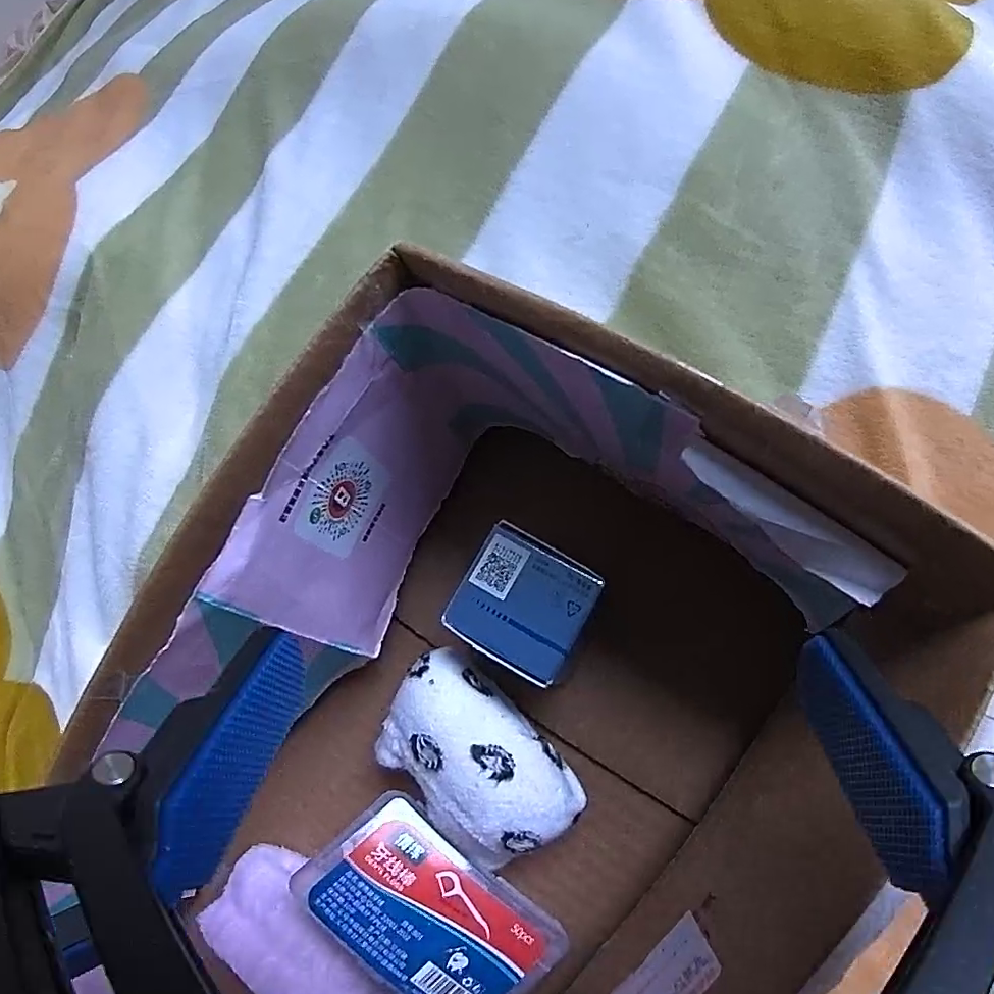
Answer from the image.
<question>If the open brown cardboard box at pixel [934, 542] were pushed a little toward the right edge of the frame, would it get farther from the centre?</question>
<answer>yes</answer>
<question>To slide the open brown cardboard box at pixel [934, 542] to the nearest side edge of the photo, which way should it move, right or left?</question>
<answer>right</answer>
